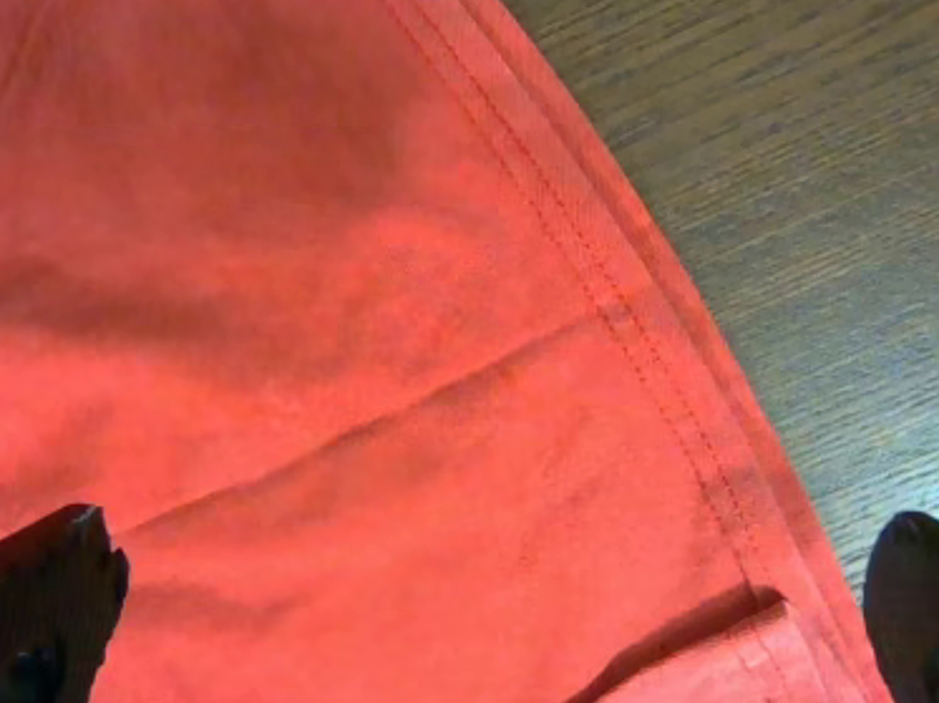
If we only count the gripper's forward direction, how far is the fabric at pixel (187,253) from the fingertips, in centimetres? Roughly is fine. 11 cm or so.
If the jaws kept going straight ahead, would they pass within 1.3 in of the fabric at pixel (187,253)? no
